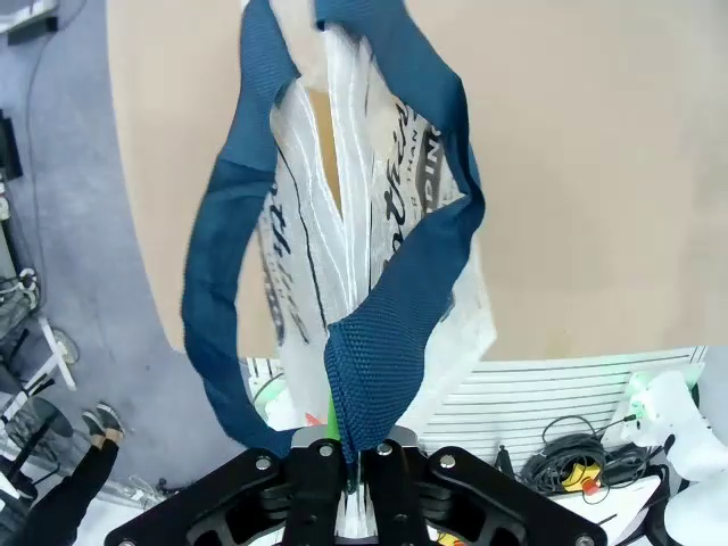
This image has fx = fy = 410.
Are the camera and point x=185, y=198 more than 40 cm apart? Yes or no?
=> yes
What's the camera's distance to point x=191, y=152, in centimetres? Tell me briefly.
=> Looks like 45 cm.
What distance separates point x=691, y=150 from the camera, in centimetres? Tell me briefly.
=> Depth: 40 cm.
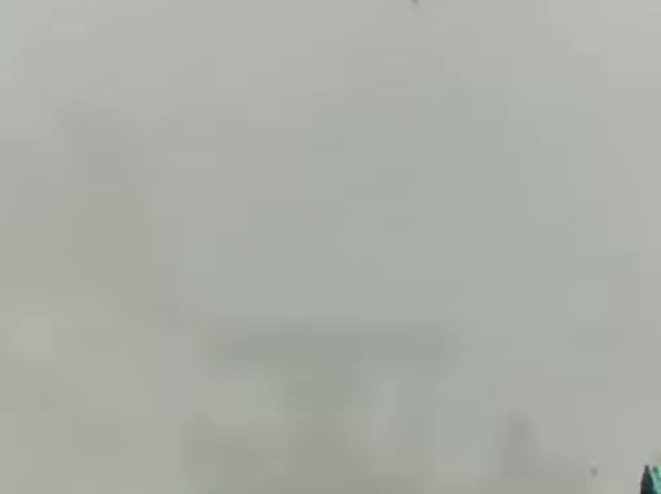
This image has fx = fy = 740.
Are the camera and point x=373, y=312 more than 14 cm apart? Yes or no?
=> yes
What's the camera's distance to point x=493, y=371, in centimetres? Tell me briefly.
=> Looks like 25 cm.
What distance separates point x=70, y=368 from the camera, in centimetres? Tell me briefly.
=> Depth: 24 cm.
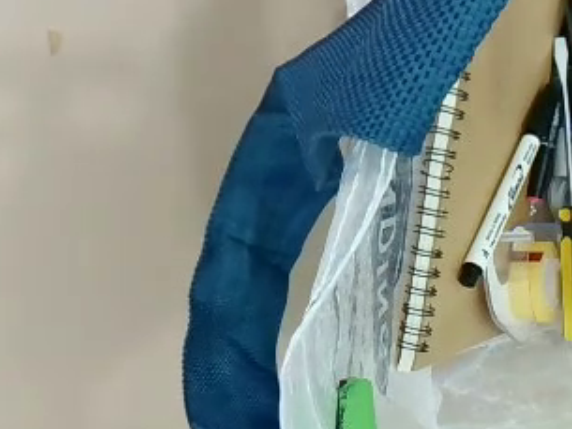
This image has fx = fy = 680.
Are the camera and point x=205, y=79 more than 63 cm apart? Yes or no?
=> no
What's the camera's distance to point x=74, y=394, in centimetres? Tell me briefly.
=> Looks like 37 cm.
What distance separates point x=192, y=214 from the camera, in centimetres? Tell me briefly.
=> Depth: 36 cm.
